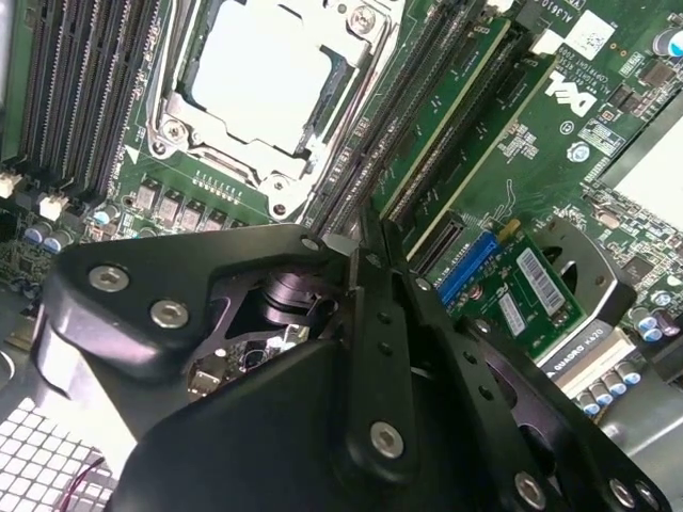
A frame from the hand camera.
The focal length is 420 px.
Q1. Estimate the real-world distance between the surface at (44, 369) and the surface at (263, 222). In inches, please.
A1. 4.9 in

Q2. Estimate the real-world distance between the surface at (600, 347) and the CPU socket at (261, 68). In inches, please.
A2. 7.7 in

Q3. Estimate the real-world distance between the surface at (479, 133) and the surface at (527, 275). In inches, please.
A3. 2.1 in

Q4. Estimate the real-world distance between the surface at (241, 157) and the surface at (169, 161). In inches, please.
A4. 1.3 in

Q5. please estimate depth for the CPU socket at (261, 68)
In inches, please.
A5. 6.0 in

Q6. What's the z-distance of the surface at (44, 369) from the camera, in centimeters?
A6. 7.5 cm

